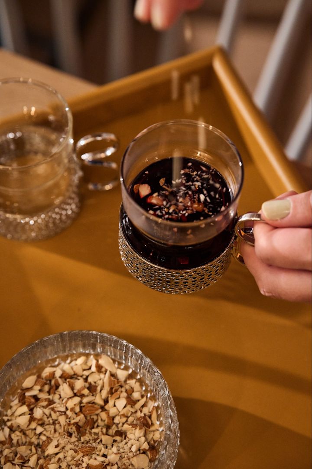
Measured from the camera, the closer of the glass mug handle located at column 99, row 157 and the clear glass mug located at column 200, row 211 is the clear glass mug.
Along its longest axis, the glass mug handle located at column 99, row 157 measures 4.4 cm.
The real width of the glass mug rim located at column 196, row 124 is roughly 7.6 cm.
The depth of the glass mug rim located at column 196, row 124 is 51.2 cm.
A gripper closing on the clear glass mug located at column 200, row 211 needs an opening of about 8.6 cm.
